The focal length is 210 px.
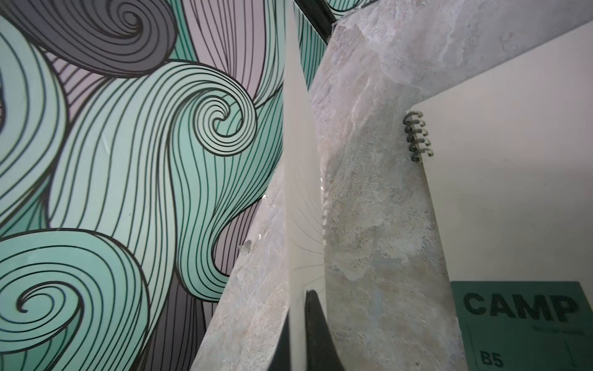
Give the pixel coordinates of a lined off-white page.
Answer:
(301, 161)

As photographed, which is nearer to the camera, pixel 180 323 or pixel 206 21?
pixel 206 21

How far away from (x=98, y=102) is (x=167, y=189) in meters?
0.123

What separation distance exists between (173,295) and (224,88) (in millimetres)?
321

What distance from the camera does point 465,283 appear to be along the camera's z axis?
0.136 m

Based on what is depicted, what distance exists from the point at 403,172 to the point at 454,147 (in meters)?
0.043

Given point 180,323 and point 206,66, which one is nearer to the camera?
point 206,66

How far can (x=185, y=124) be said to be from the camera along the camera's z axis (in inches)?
12.12

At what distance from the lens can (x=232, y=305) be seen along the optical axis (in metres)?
0.286

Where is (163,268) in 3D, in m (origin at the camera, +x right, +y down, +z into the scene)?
(-0.212, 0.121, 0.319)

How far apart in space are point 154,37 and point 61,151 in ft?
0.544

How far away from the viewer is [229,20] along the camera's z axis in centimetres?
32.5

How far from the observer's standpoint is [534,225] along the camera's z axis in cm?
12.4

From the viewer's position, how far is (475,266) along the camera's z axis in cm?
13.6

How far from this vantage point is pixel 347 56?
32.4 cm

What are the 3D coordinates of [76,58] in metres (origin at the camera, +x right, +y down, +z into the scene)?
(-0.247, -0.128, 0.228)

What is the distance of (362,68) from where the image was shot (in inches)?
11.45

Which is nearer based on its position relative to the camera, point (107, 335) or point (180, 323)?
point (107, 335)

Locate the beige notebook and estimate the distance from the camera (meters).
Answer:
[513, 192], 0.136 meters
